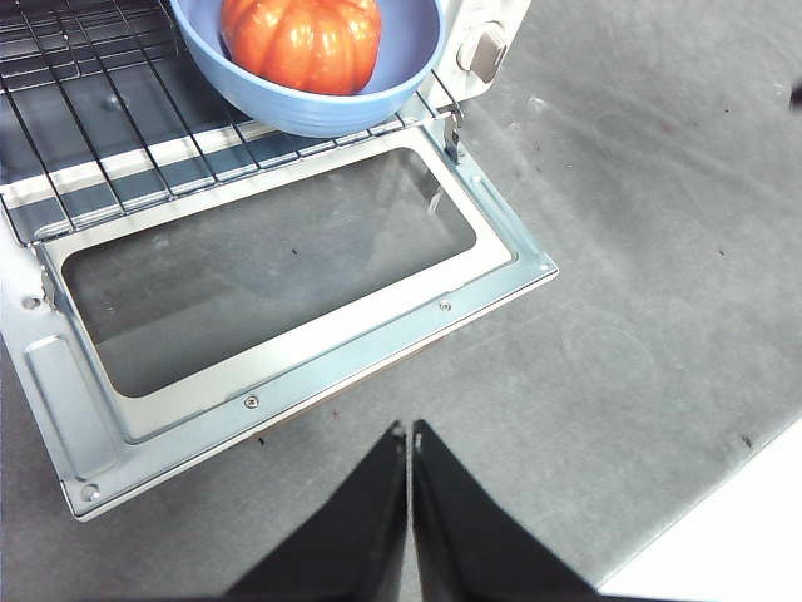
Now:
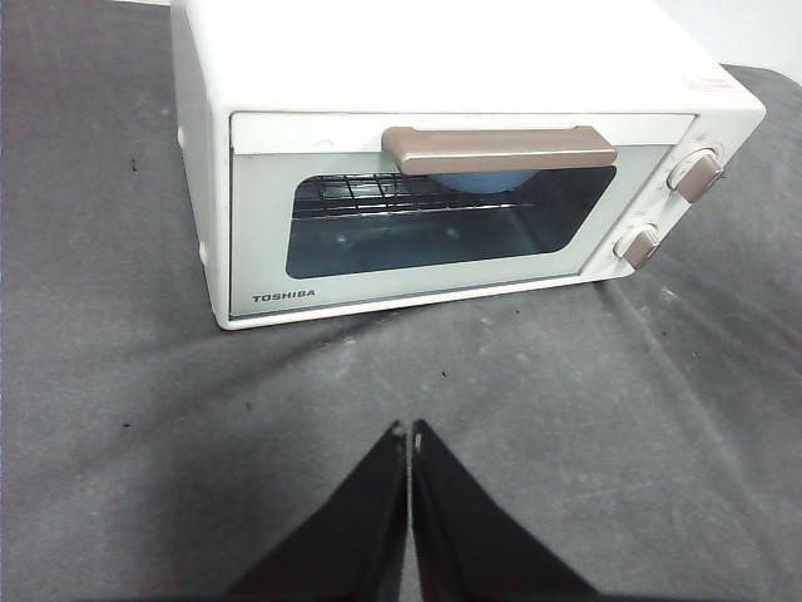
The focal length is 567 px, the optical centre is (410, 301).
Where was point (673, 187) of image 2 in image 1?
out of view
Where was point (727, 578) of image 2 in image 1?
[623, 392]
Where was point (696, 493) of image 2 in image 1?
[584, 314]
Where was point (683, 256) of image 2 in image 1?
[549, 54]
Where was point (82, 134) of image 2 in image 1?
out of view
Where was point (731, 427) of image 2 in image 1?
[614, 236]
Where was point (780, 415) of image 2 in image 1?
[662, 212]
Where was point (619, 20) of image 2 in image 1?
out of view
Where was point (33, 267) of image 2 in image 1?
out of view
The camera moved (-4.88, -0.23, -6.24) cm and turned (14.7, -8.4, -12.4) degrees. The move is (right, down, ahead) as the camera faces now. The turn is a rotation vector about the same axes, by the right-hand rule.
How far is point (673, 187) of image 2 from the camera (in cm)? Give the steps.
Same point in image 1: out of view, so can't triangulate
Estimated depth ≈ 41.4 cm
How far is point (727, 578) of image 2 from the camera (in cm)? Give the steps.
Same point in image 1: (623, 392)
Lens distortion: small
With the camera's turn undone = (623, 392) rotated by (-14.7, 8.4, 12.4) degrees = (703, 626)
Disparity in y = 626 − 578 = 48 px
Pixels from centre = 626 − 301 = 325 px
Depth = (focal length × move down − pixels from centre × move ahead) / disparity = (567 × (-0.23) − 325 × (-6.24)) / 48 = (-130.41 − (-2028)) / 48 = 1897.59 / 48 = 39.5 cm
